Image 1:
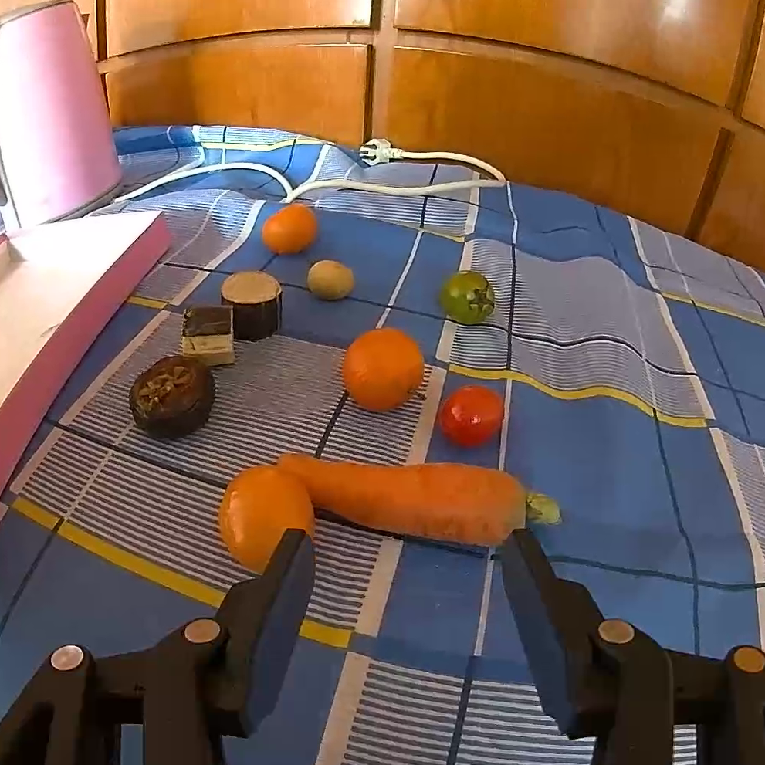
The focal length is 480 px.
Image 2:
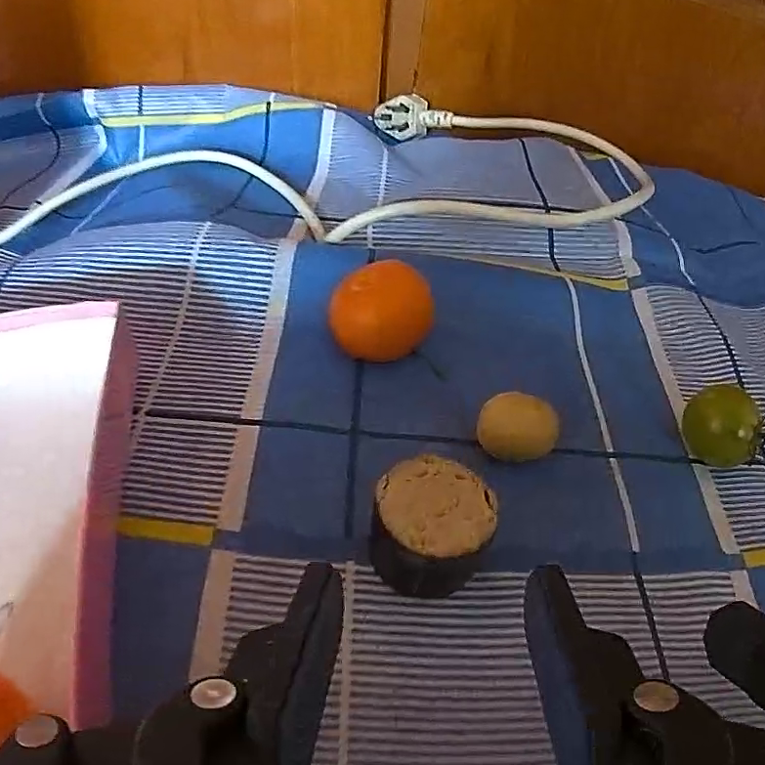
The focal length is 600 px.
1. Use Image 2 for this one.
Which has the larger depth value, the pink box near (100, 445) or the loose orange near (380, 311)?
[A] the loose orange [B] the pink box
[A]
